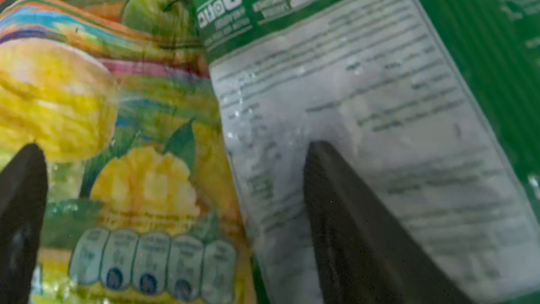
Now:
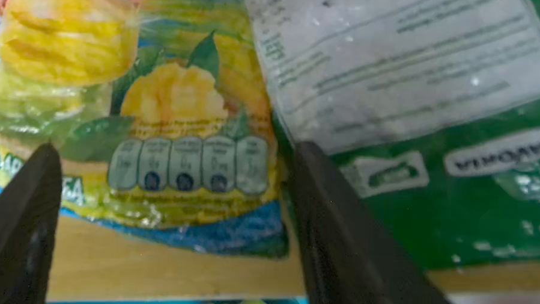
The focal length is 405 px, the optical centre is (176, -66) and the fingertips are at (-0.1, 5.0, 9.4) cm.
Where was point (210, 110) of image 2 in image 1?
[181, 204]
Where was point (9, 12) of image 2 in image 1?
out of view
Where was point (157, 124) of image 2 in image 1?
[126, 214]
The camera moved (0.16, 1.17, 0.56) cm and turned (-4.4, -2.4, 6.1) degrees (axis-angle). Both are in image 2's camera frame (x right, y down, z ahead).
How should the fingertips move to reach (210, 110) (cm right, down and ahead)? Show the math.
Same point in image 1: (181, 204)
Lens distortion: small, but non-square pixels can throw off triangulation
Depth ≈ 10.1 cm
Right of the camera ≈ 0.8 cm
Down from the camera ≈ 4.1 cm
Offset = (right, down, depth) - fingertips = (0.8, 4.1, 10.1) - (-0.1, 5.0, 9.4) = (0.9, -0.9, 0.7) cm
Between the fingers? maybe
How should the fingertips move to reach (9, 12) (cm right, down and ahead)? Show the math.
Same point in image 1: out of view, so can't triangulate
Depth ≈ 12.8 cm
Right of the camera ≈ -5.3 cm
Down from the camera ≈ 2.3 cm
Offset = (right, down, depth) - fingertips = (-5.3, 2.3, 12.8) - (-0.1, 5.0, 9.4) = (-5.2, -2.7, 3.4) cm
Between the fingers? no
